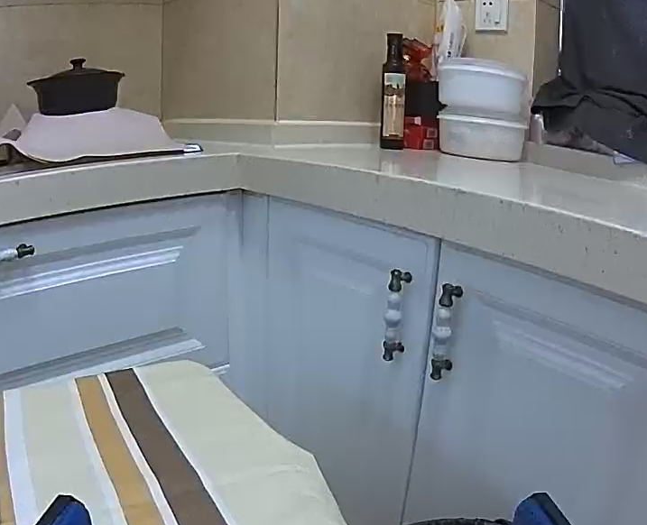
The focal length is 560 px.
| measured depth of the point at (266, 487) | 14 inches. |
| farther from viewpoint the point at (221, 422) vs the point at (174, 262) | The point at (174, 262). |
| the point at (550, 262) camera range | 20 inches. |
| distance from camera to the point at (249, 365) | 39 inches. |
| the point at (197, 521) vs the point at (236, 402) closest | The point at (197, 521). |
